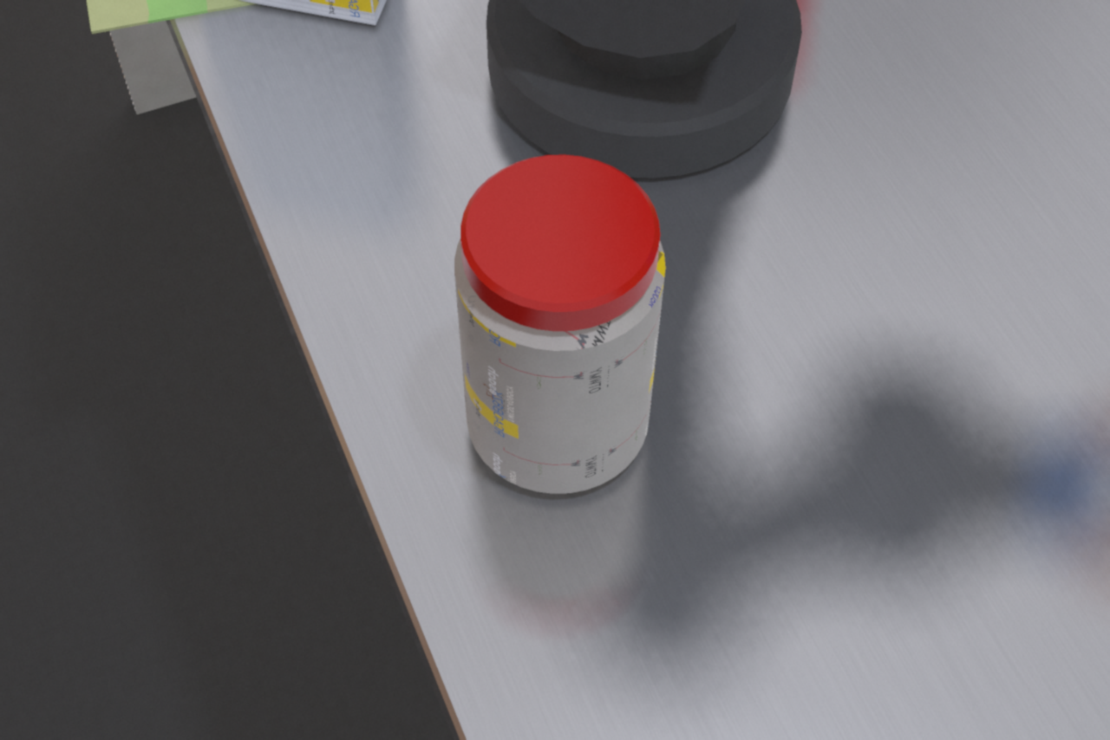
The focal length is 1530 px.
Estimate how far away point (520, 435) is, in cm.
55.4
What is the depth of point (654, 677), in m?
0.551
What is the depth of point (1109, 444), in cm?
60.6
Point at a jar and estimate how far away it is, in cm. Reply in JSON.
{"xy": [558, 321], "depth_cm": 49.4}
